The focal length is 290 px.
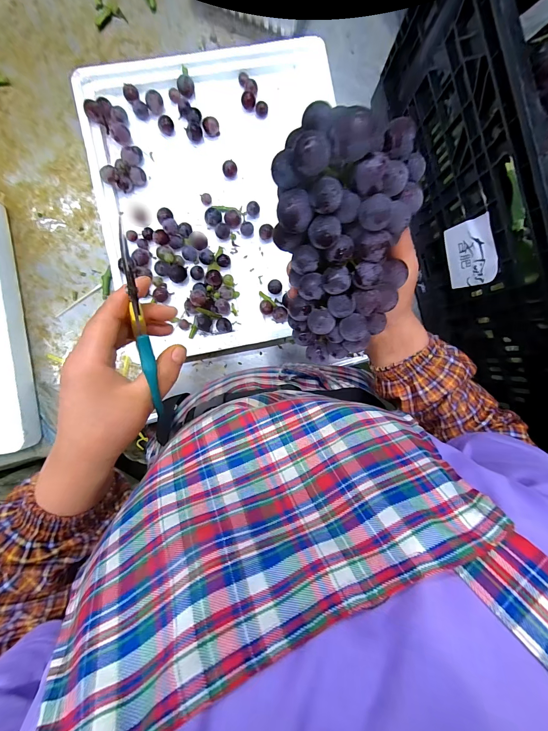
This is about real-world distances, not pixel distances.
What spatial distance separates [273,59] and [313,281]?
0.472 m

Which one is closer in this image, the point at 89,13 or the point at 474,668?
the point at 474,668

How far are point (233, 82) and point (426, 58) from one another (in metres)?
0.276

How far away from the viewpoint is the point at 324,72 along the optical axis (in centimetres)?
45.2

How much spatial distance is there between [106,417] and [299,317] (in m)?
0.166

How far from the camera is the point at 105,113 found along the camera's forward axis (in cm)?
42.9

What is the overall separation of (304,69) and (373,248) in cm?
45.8

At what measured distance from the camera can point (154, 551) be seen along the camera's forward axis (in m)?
0.178

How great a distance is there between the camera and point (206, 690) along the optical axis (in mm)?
130

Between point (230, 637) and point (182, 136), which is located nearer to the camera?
point (230, 637)

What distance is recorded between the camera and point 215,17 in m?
0.468

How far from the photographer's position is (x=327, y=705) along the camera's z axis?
120 millimetres

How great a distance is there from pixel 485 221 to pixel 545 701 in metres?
0.399

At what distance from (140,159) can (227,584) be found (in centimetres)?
55.4

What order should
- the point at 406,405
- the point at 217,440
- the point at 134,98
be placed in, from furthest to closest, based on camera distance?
the point at 134,98, the point at 406,405, the point at 217,440

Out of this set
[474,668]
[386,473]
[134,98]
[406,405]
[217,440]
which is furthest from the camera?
[134,98]

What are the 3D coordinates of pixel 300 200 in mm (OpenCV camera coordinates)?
(18, -110, 195)

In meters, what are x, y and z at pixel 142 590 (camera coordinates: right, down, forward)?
(-0.074, 0.127, 0.166)

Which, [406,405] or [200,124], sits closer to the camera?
[406,405]

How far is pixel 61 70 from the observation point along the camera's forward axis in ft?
1.500

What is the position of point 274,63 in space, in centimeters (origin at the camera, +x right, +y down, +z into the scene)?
(0.0, -47.4, 45.9)

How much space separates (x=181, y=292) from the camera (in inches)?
18.15

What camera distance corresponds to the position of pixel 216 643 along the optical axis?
0.140 m
